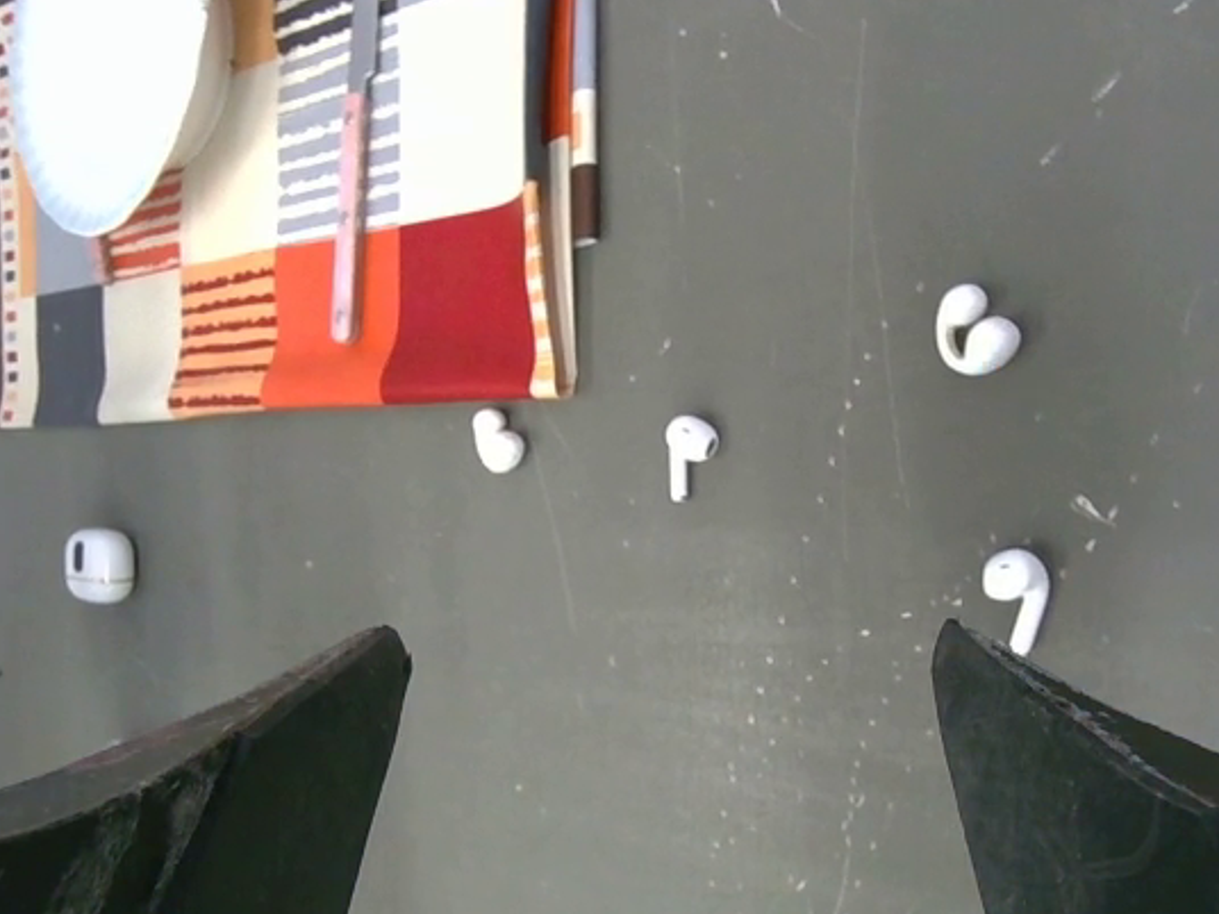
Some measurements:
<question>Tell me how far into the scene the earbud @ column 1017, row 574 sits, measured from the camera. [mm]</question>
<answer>Approx. 262 mm</answer>
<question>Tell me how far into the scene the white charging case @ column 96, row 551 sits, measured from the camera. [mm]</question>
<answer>Approx. 529 mm</answer>
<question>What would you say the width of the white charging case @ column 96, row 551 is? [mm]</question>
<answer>Approx. 43 mm</answer>
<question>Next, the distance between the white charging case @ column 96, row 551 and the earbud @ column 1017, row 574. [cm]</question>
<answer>Approx. 52.6 cm</answer>
